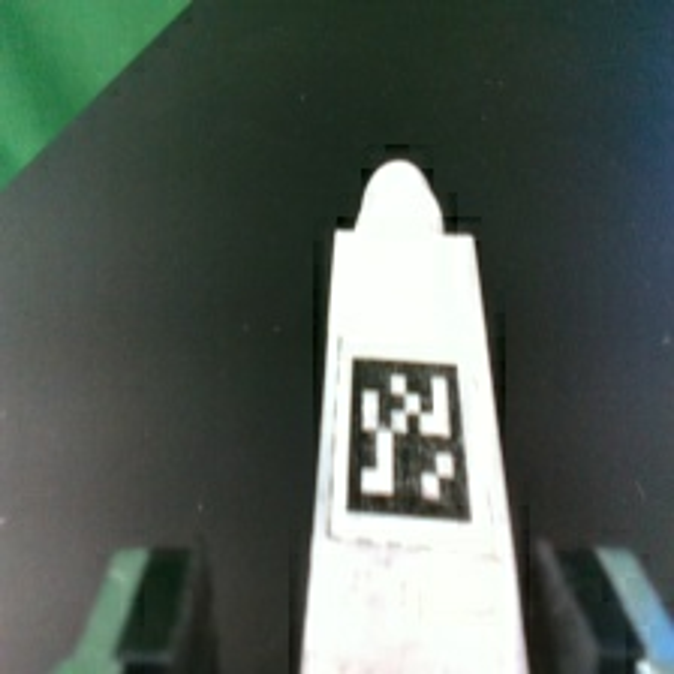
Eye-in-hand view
Prompt: Find the depth of the white table leg at pixel (407, 422). (Unit: meters) Round it.
Response: 0.08

Prompt: What's the range from the camera to the spot at (145, 513) in meters? Round it.
Response: 0.11

Prompt: I'd like to know the distance between the spot at (31, 365) and the white table leg at pixel (407, 422). (Unit: meters) Round it.
Response: 0.11

Prompt: Report the depth value at the spot at (170, 166). (Unit: meters) Round it.
Response: 0.18

Prompt: Of the spot at (359, 142) and the spot at (440, 434), which has the smaller depth?
Response: spot at (440, 434)

Prompt: How far back from the lens is the spot at (31, 365) in meters? Round it.
Response: 0.14

Prompt: Between the spot at (488, 594) and the spot at (383, 136), which is nearer the lens?
Response: spot at (488, 594)

Prompt: dist the spot at (383, 136) to the spot at (488, 594) in meters? Round it.
Response: 0.13

